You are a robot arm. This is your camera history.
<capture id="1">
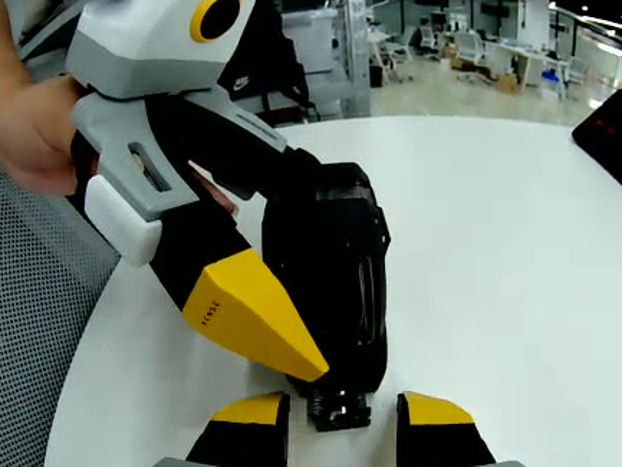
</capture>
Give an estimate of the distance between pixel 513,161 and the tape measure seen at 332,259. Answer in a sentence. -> From pixel 513,161 to the tape measure seen at 332,259 it is 0.291 metres.
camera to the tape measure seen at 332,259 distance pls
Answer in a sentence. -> The image puts the tape measure seen at 332,259 at a depth of 0.114 metres.
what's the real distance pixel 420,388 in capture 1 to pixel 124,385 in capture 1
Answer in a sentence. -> The real-world distance between pixel 420,388 in capture 1 and pixel 124,385 in capture 1 is approximately 0.174 metres.
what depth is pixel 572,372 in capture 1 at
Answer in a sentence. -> The camera sees pixel 572,372 in capture 1 at a depth of 0.107 metres.
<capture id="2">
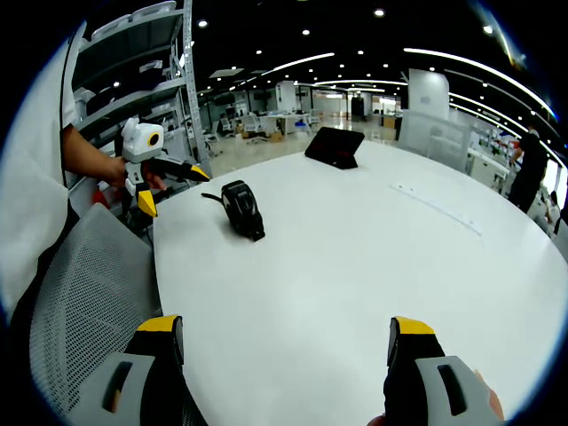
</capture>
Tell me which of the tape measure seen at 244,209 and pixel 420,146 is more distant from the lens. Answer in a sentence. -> Depth comparison of the tape measure seen at 244,209 and pixel 420,146: the farther is pixel 420,146.
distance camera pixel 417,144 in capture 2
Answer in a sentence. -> Looking through the camera, pixel 417,144 in capture 2 is about 0.871 metres away.
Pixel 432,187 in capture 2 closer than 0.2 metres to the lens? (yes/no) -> no
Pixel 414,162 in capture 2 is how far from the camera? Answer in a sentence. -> From where the picture was taken, pixel 414,162 in capture 2 is about 0.606 metres away.
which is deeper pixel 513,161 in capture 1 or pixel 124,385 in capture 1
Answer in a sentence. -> Of pixel 513,161 in capture 1 and pixel 124,385 in capture 1, the more remote from the camera is pixel 513,161 in capture 1.
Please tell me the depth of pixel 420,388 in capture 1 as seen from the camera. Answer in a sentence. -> From where the picture was taken, pixel 420,388 in capture 1 is about 0.128 metres away.
